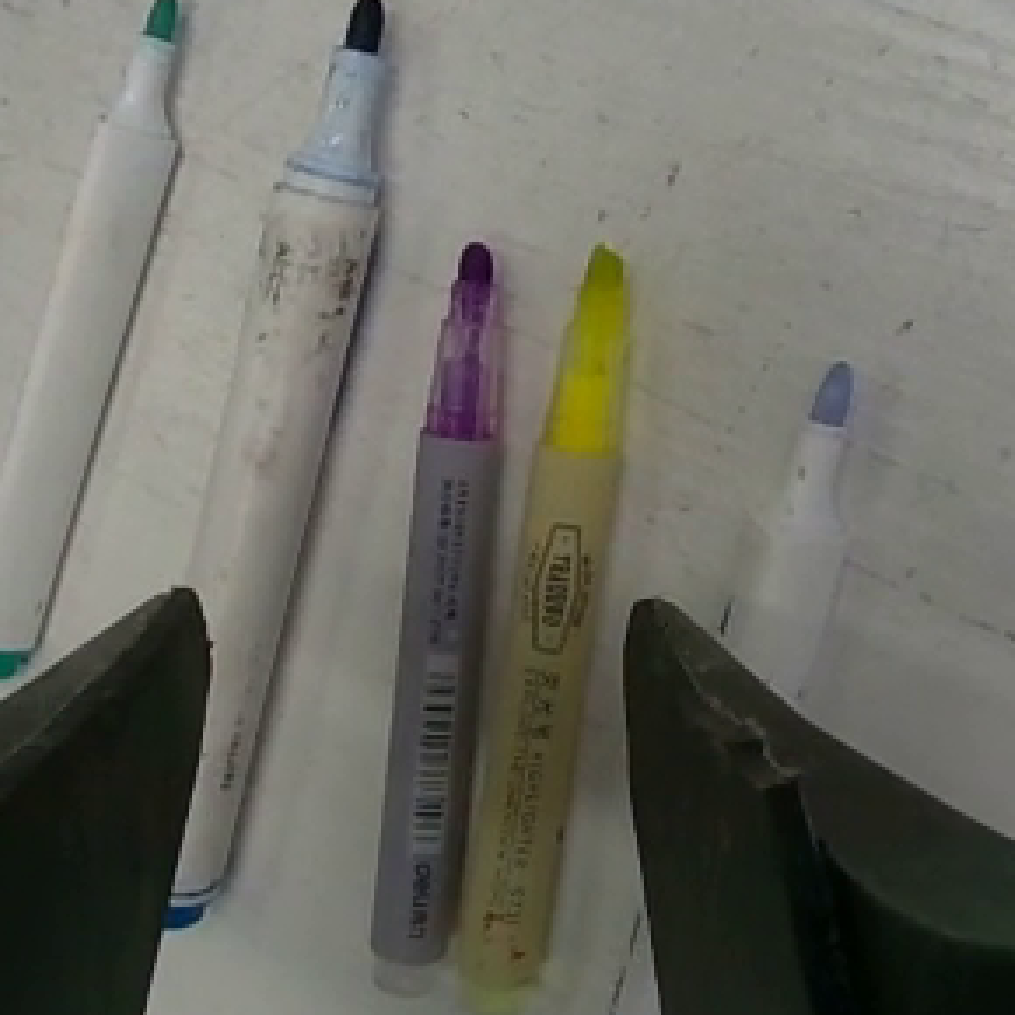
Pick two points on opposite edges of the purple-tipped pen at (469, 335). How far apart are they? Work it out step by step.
Physical size ~ 2.6 cm
Endpoints: (459, 439), (478, 244)
Apparent size = sqrt((478 - 459)**2 + (439 - 244)**2) = 196 px
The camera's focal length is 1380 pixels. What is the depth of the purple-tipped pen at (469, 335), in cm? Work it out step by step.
Distance = focal length * physical size / apparent size = 1380 * 2.6 / 196 = 18.3 cm
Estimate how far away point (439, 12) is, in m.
0.185
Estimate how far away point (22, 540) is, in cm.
21.5
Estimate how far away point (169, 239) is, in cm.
20.7
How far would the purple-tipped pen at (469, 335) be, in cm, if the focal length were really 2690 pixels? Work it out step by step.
Distance = focal length * physical size / apparent size = 2690 * 2.6 / 196 = 35.7 cm
